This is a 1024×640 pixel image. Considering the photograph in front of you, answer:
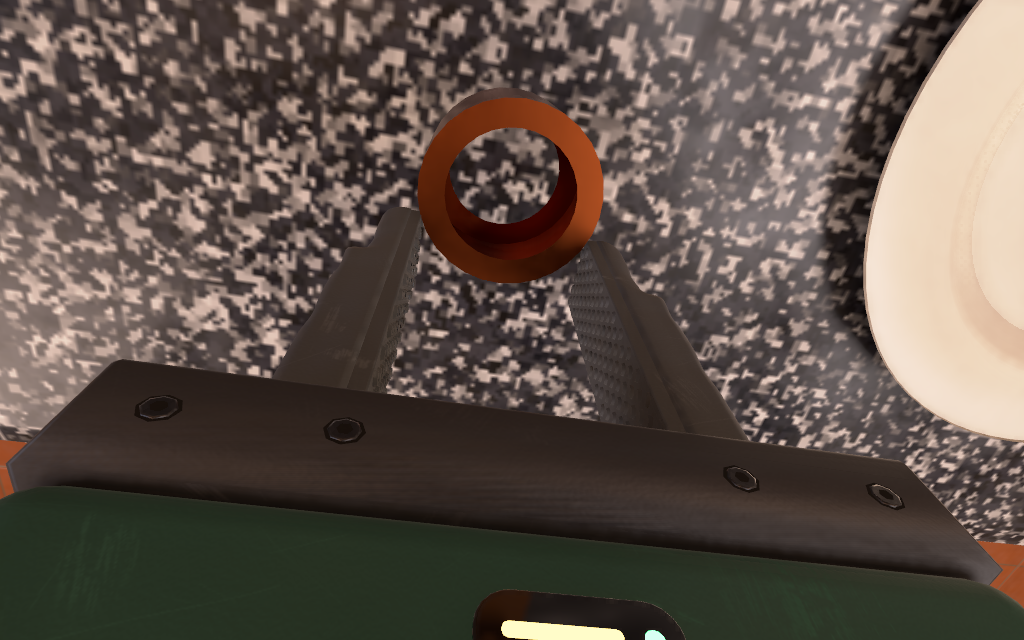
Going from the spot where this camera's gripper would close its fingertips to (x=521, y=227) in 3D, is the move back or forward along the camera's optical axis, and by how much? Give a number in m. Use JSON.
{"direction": "forward", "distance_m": 0.033}

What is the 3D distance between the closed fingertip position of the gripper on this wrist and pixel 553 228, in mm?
40

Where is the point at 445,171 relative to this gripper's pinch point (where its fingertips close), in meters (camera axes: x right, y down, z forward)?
(-0.015, -0.024, -0.017)

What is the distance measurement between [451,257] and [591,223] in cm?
4.5

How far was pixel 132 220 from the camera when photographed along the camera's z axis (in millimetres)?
242

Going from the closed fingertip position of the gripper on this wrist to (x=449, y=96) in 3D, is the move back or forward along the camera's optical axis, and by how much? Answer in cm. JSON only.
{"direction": "forward", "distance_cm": 4.0}

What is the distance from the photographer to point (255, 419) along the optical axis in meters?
0.066

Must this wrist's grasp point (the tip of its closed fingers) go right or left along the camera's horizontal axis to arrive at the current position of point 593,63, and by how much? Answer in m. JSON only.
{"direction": "right", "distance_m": 0.036}

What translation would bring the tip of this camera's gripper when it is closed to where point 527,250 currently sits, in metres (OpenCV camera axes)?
(0.010, -0.006, 0.025)

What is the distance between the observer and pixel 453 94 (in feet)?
0.736

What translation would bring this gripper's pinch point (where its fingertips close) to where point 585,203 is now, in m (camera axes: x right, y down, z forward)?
(0.027, -0.016, -0.011)

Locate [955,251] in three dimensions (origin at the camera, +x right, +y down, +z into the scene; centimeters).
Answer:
(19.5, -3.0, 25.2)

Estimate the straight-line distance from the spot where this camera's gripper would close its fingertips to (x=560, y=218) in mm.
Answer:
44

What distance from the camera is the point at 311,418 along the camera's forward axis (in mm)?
68

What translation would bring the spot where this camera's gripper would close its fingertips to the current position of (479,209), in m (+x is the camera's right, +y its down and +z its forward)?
(-0.010, -0.028, 0.062)

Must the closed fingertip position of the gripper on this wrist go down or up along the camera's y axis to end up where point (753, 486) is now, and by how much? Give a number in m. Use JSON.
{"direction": "down", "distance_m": 0.041}

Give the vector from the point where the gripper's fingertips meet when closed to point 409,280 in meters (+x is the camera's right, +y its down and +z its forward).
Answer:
(-0.023, 0.009, -0.034)

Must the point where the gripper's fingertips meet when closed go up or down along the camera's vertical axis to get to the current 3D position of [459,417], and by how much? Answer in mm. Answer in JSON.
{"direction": "down", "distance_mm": 32}

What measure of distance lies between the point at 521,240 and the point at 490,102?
6.8 centimetres

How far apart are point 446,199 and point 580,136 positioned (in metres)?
0.064
